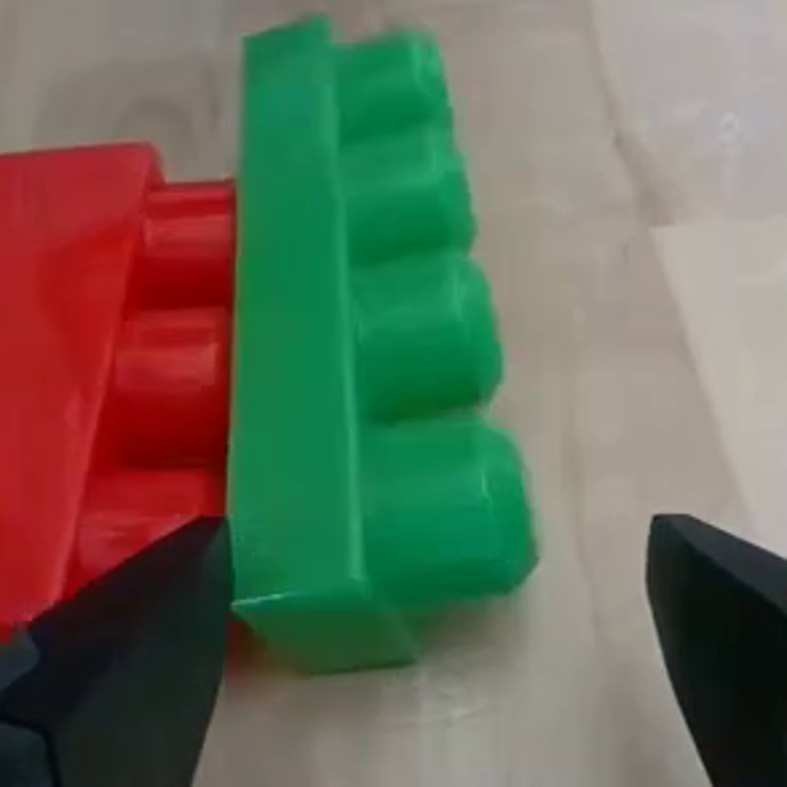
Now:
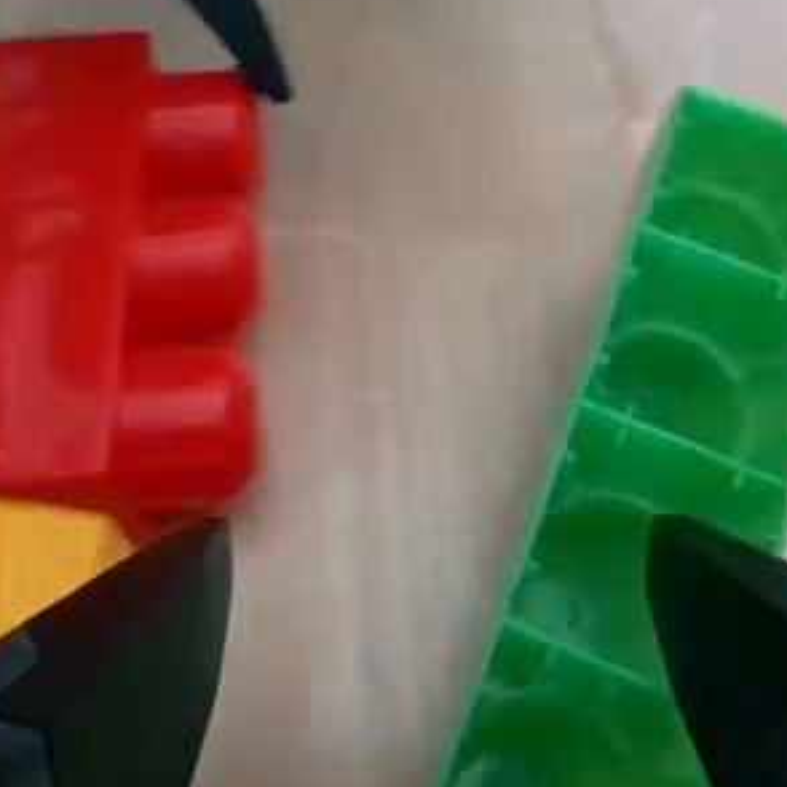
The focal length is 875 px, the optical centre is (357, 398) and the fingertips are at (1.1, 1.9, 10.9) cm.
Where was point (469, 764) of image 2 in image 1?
out of view
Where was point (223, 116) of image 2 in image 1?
[220, 225]
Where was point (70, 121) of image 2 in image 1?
[63, 233]
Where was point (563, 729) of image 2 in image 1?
out of view
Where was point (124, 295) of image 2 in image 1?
[98, 418]
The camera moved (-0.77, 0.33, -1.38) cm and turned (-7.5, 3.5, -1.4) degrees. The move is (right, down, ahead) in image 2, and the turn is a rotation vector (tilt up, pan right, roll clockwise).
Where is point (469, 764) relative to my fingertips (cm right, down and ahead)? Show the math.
In image 1: out of view, so can't triangulate
Estimated depth ~ 10.7 cm
Right of the camera = (x - centre x) * depth / focal length = (469 - 357) * 10.7 / 875 = 1.4 cm
Down from the camera = (y - centre y) * depth / focal length = (764 - 398) * 10.7 / 875 = 4.5 cm
From the fingertips = (right, down, depth) - fingertips = (1.4, 4.5, 10.7) - (1.1, 1.9, 10.9) = (0.3, 2.6, -0.2) cm
Is that point where the fingertips would close? no
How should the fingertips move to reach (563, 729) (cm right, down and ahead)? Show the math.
In image 1: out of view, so can't triangulate
Estimated depth ~ 10.6 cm
Right of the camera = (x - centre x) * depth / focal length = (563 - 357) * 10.6 / 875 = 2.5 cm
Down from the camera = (y - centre y) * depth / focal length = (729 - 398) * 10.6 / 875 = 4.0 cm
From the fingertips = (right, down, depth) - fingertips = (2.5, 4.0, 10.6) - (1.1, 1.9, 10.9) = (1.4, 2.1, -0.3) cm
Is that point where the fingertips would close? no
